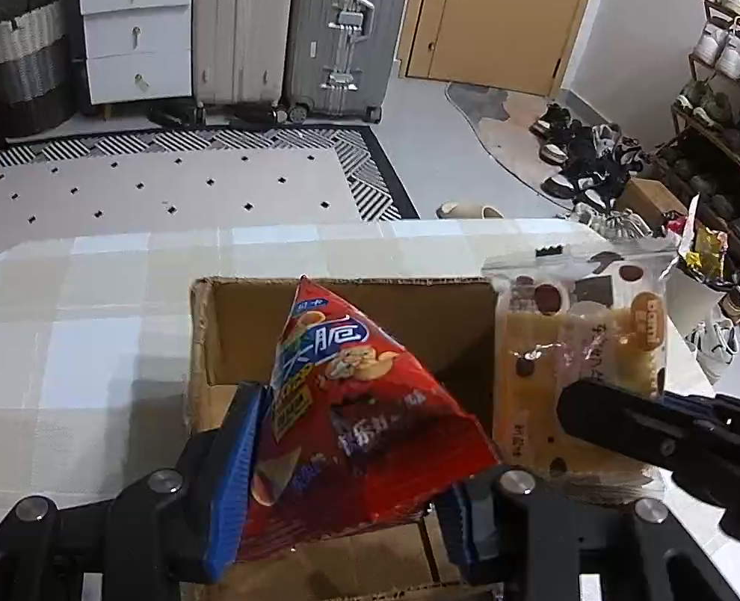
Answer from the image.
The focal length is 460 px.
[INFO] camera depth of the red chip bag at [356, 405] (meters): 0.093
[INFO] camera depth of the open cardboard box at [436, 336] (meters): 0.331
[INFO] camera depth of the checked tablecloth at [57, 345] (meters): 0.339
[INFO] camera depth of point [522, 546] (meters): 0.065
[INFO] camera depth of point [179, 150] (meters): 1.585
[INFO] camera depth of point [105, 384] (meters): 0.329
